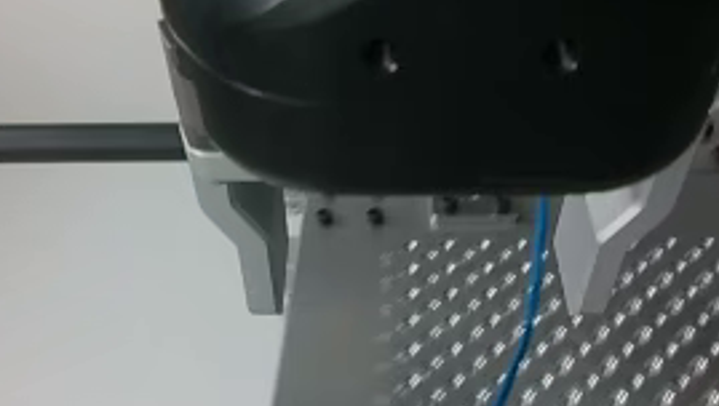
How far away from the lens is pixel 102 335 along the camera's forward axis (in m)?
1.297

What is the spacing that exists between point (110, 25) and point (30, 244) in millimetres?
493

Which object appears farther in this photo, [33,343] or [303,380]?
[33,343]

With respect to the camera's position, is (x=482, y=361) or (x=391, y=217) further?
(x=391, y=217)

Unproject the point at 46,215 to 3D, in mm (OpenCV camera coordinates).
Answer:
(-606, 24, 1587)

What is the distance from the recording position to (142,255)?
4.819 feet

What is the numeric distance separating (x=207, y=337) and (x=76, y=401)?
0.215 meters

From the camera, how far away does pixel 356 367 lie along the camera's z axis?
376 millimetres

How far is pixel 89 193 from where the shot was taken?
1640 mm

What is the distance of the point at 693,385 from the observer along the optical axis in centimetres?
35.7

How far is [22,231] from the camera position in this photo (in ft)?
5.073

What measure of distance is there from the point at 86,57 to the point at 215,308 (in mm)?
715

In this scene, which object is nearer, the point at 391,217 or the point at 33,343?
the point at 391,217

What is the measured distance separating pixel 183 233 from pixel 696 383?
4.130 ft

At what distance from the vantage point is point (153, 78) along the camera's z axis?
69.86 inches

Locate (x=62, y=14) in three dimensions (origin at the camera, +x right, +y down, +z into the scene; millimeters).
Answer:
(-606, -383, 1700)

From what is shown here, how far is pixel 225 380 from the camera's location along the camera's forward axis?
47.39 inches
